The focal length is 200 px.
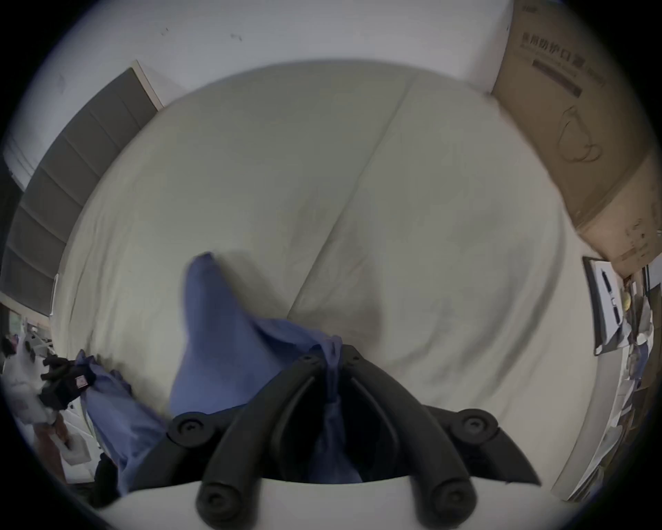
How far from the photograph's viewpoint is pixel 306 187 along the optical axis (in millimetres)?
174

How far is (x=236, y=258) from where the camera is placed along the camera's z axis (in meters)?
0.154

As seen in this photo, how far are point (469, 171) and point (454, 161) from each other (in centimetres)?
2.1

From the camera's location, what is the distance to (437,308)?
12.9cm

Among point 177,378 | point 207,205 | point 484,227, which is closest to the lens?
point 177,378

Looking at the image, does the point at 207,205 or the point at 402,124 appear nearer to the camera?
the point at 207,205

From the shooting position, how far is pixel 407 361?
11.9 centimetres

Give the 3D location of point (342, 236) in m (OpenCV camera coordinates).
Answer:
(0.009, -0.023, 0.153)

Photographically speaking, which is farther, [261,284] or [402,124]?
[402,124]

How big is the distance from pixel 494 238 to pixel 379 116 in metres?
0.213

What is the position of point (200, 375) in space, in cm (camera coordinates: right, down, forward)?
(-10.6, 9.0, 12.1)

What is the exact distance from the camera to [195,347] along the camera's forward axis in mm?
127

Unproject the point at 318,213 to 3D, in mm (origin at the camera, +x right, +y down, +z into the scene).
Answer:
(-10, -44, 163)

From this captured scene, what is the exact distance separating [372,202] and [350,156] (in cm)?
6.6

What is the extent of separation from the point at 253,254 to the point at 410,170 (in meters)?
0.171

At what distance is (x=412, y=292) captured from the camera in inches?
5.29

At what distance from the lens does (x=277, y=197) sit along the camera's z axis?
0.566ft

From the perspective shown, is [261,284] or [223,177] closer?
[261,284]

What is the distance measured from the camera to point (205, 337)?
0.420 feet

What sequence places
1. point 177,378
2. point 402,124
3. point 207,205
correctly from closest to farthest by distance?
point 177,378 < point 207,205 < point 402,124

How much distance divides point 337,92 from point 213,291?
14.03 inches

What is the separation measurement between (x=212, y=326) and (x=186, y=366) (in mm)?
51

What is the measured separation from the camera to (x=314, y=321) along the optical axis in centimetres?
13.2
